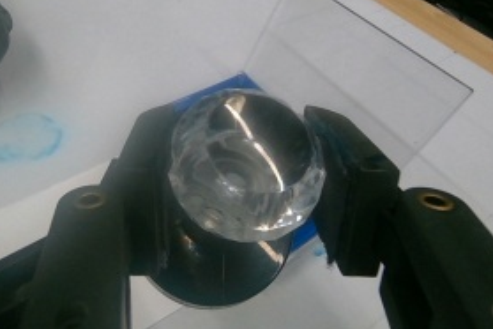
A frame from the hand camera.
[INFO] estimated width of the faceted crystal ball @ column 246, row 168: 3.5 cm
